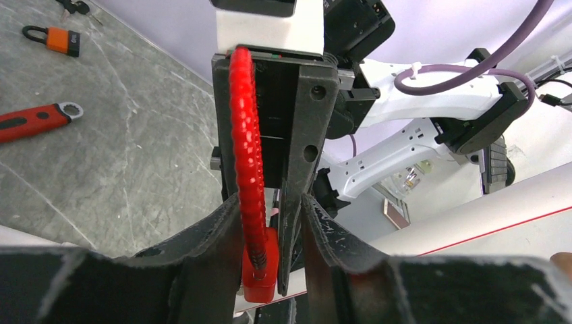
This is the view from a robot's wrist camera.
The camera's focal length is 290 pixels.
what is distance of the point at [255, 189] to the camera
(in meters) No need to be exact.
The depth is 0.10 meters.
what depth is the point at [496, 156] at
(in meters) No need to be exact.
Estimated at 0.71 meters.
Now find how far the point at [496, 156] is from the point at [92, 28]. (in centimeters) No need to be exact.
The distance is about 93 centimeters.
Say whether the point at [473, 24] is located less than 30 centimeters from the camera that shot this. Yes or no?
no
